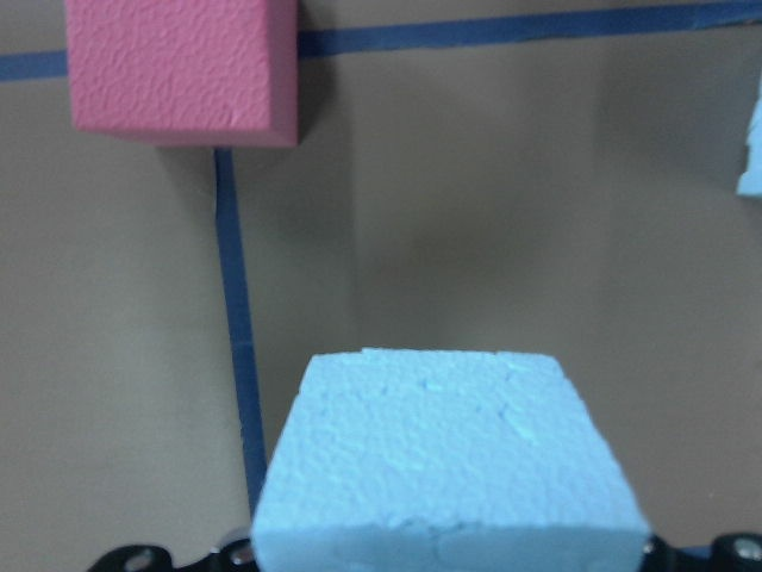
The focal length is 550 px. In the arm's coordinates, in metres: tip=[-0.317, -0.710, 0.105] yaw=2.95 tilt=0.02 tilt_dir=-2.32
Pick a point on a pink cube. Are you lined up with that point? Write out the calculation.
Pink cube: at (168, 72)
Spot straight below the gripper: (408, 388)
Gap right in the picture: about -0.083 m
Gap up in the picture: about 0.129 m
Picture right, in the arm's axes = (cos(yaw), sin(yaw)) = (cos(2.95), sin(2.95)) = (-0.982, 0.190)
Picture up, in the arm's axes = (-sin(yaw), cos(yaw)) = (-0.190, -0.982)
Move = gap right * picture right + gap up * picture up = -0.083 * (-0.982, 0.190) + 0.129 * (-0.190, -0.982) = (0.057, -0.142) m
Goal = tip + move = (-0.317, -0.710) + (0.057, -0.142) = (-0.260, -0.852) m
Length of the move = sqrt(0.057^2 + (-0.142)^2) = 0.153 m
Lined up (within 0.02 m)? 0.153 >= 0.02, so no
